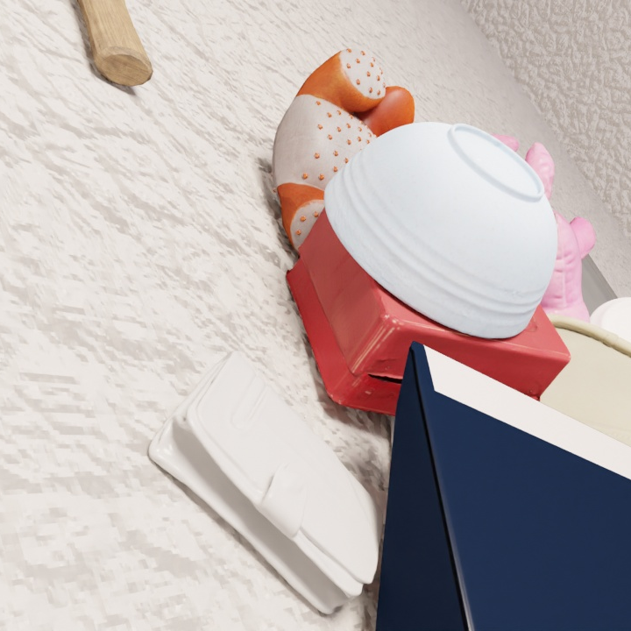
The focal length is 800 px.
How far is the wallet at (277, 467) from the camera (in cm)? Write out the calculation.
Edge pixels: (182, 400), (375, 576)
True size ≈ 12.0 cm
Size in the image = √((375 − 182)² + (576 − 400)²) = 261 px
Depth = focal length × true size / size in the image = 800 × 12.0 / 261 = 36.8 cm
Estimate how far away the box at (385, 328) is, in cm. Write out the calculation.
Edge pixels: (287, 274), (546, 389)
True size ≈ 18.4 cm
Size in the image = √((546 − 287)² + (389 − 274)²) = 283 px
Depth = focal length × true size / size in the image = 800 × 18.4 / 283 = 52.0 cm
